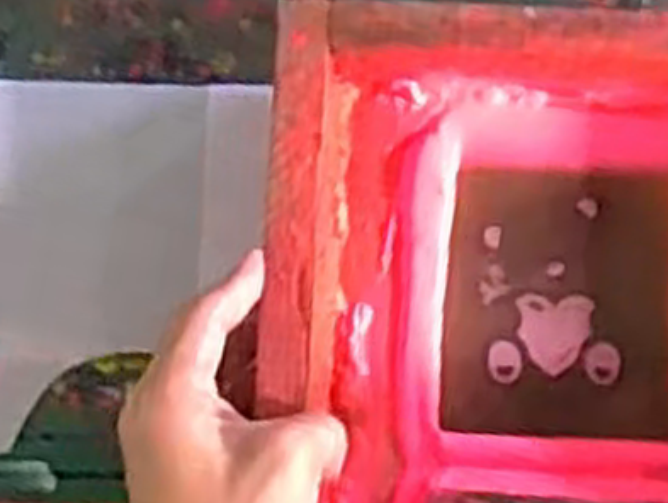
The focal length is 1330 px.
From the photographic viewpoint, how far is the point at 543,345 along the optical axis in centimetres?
56.5

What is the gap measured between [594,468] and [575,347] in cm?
5.2

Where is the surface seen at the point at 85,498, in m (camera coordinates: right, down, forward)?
(-0.105, 0.106, 0.576)

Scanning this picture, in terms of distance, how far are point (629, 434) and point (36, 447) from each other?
0.832ft

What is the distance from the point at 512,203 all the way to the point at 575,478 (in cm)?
12.1

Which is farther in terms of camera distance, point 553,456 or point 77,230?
point 77,230

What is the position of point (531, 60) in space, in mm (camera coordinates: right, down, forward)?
(81, -79, 547)

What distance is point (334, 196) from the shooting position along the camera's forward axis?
0.57 meters

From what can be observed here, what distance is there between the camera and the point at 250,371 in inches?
20.99

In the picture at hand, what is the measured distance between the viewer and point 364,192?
58.1cm

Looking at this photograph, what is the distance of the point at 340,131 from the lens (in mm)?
575

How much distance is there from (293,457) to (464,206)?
154 mm

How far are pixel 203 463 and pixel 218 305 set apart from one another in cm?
6.4

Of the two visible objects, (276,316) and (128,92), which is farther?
(128,92)

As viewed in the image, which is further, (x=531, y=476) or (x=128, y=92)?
(x=128, y=92)

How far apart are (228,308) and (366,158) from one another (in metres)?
0.11

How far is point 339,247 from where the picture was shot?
574mm

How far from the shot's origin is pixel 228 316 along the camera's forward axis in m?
0.52

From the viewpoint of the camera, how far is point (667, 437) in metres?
0.55

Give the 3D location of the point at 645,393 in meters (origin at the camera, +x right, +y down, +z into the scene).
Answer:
(0.131, 0.060, 0.555)

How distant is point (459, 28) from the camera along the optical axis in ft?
1.77
